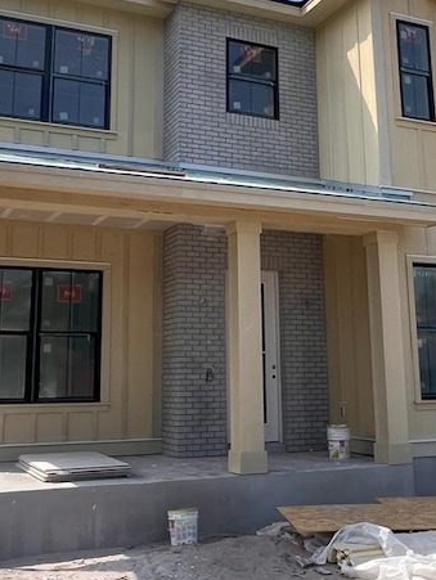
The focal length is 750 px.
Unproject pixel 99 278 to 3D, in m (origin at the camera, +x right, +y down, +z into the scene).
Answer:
(-1.63, -0.17, 10.36)

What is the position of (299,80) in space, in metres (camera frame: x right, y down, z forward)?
(1.28, -3.31, 11.50)

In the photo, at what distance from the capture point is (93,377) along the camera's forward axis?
10.2m

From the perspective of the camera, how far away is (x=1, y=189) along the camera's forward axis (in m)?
7.59

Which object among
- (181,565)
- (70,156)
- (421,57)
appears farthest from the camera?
(421,57)

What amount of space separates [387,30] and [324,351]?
4763 mm

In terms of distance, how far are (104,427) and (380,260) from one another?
13.9 ft

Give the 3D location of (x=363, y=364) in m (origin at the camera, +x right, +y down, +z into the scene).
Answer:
(1.99, 1.00, 10.35)

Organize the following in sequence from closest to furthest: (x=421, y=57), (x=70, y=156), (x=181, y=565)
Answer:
1. (x=181, y=565)
2. (x=70, y=156)
3. (x=421, y=57)

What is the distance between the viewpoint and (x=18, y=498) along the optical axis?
739 centimetres

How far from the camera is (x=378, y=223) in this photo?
30.8ft

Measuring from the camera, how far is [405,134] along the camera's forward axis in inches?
411

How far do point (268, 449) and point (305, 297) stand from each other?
220 cm

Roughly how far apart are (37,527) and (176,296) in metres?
3.61

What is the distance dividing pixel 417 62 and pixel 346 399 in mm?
4997

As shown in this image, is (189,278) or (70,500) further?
(189,278)

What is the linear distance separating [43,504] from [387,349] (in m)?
4.47

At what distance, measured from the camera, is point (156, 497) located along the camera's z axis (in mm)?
7987

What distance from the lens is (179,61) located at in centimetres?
1056

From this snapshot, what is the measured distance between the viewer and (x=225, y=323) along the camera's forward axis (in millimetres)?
10236

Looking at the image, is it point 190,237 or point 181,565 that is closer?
point 181,565

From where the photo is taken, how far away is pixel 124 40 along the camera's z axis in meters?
10.8

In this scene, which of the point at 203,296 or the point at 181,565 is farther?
the point at 203,296
